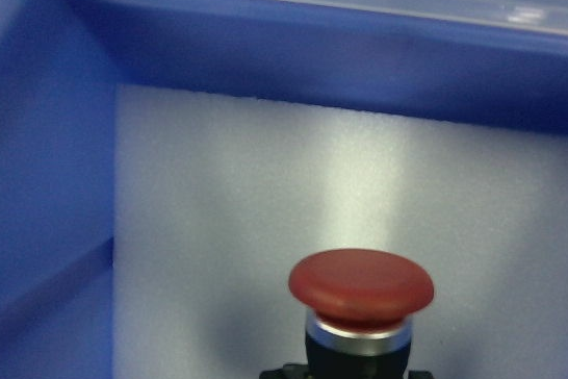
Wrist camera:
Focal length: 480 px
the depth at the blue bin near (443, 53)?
Looks like 5.2 inches.

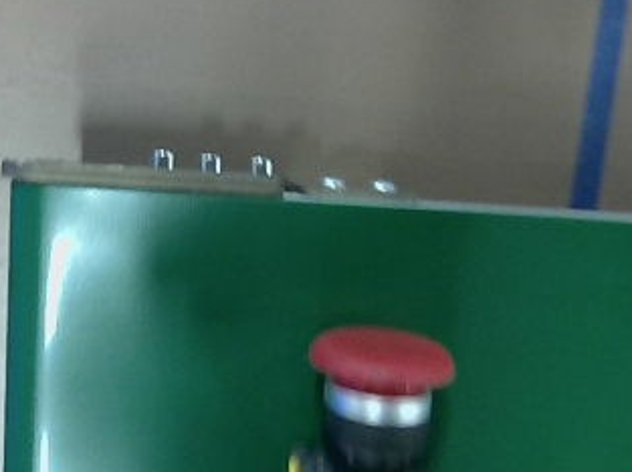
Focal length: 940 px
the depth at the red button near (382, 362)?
Looks like 10.5 inches.

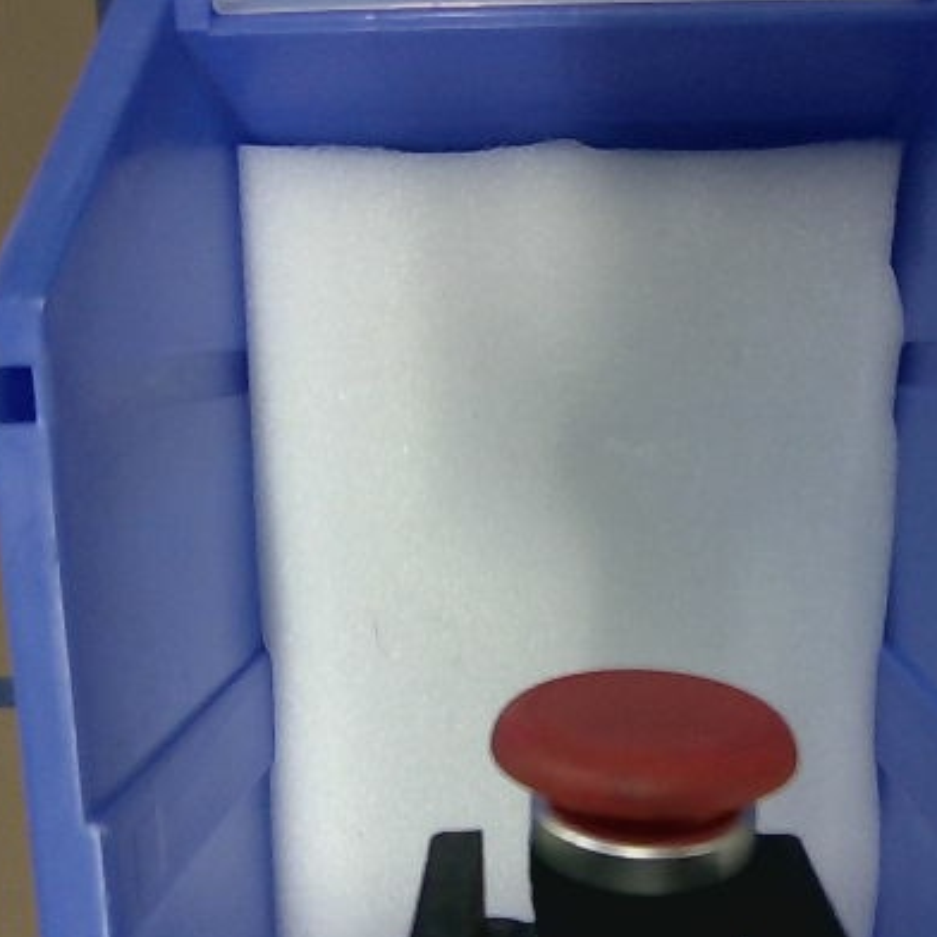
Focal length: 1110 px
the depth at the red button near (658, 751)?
Looks like 5.3 inches.

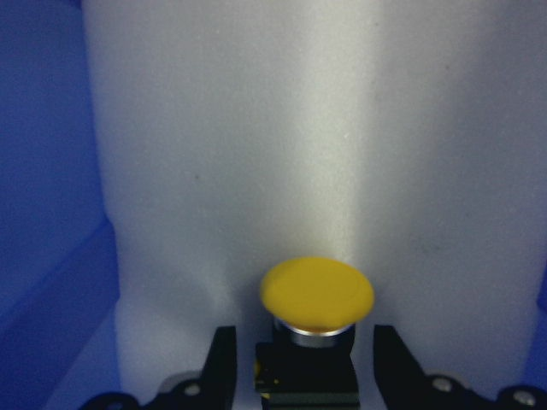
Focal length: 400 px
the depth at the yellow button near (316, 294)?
Looks like 5.7 inches.

